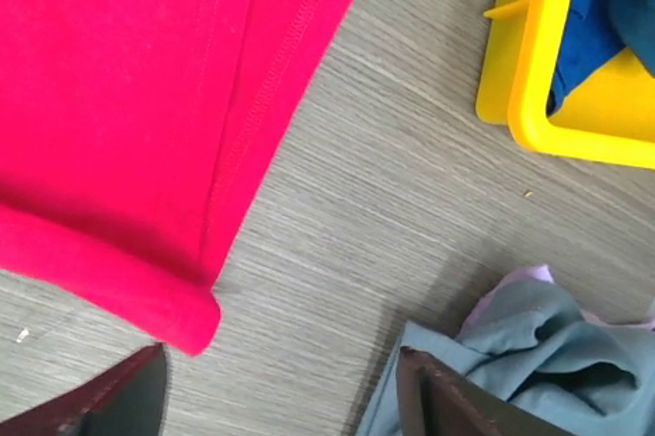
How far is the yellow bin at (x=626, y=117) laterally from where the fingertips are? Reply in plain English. Lining my fingers up with the yellow bin takes a sideways move of 19.7 cm to the right.
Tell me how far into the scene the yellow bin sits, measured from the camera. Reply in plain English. The camera sees the yellow bin at a depth of 31.9 cm.
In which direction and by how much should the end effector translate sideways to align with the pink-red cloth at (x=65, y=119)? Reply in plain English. The side-to-side move that centers the gripper on the pink-red cloth is 9.8 cm to the left.
